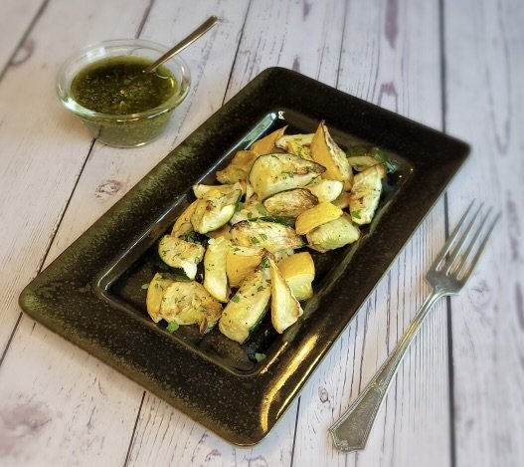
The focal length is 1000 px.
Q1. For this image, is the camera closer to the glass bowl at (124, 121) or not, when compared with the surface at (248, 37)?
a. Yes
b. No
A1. a.

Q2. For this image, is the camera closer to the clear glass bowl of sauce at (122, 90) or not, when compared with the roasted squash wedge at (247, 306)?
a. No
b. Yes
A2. a.

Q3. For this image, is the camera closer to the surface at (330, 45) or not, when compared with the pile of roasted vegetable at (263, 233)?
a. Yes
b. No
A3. b.

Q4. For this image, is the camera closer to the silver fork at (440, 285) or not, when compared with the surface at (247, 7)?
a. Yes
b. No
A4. a.

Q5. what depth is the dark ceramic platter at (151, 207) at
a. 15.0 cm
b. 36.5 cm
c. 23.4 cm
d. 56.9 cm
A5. d.

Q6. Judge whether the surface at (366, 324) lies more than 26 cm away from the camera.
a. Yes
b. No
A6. a.

